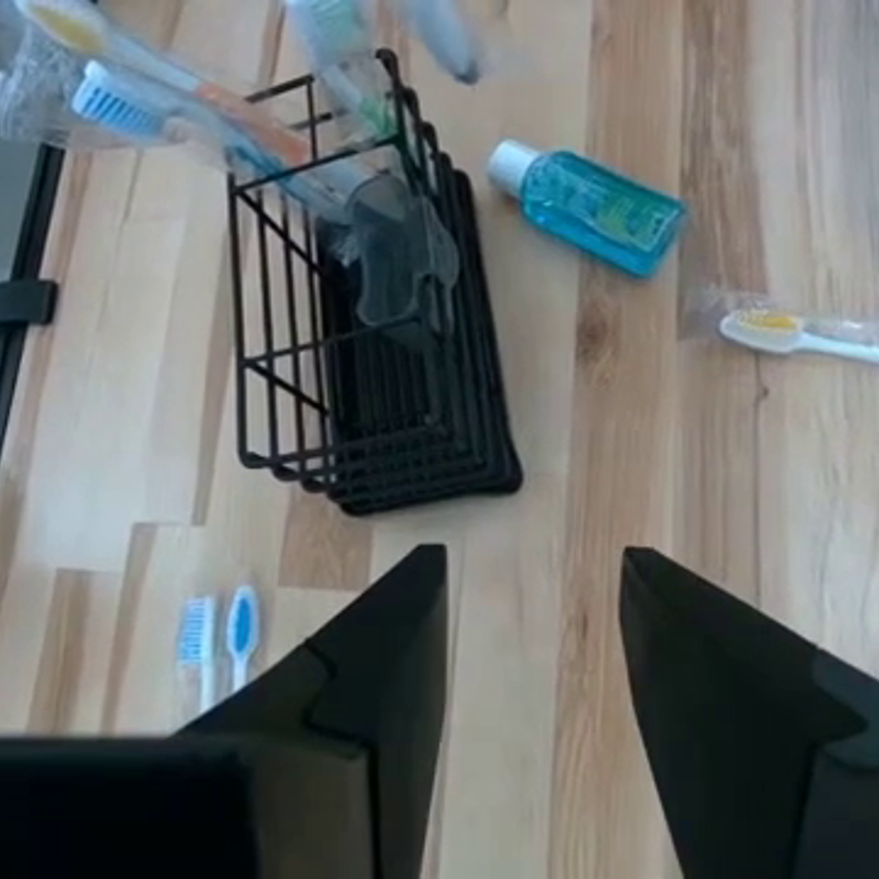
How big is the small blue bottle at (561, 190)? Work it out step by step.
Real size ~ 9.2 cm
Edges: (492, 156), (669, 244)
Size in pixels = sqrt((669 - 492)**2 + (244 - 156)**2) = 198 px
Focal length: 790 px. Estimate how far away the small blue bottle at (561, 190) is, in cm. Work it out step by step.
Distance = focal length * real size / size in pixels = 790 * 9.2 / 198 = 36.7 cm
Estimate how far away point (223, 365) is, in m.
0.41
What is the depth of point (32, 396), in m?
0.44
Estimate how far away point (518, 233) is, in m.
0.37
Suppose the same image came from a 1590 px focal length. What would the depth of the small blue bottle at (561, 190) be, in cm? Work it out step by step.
Distance = focal length * real size / size in pixels = 1590 * 9.2 / 198 = 73.9 cm
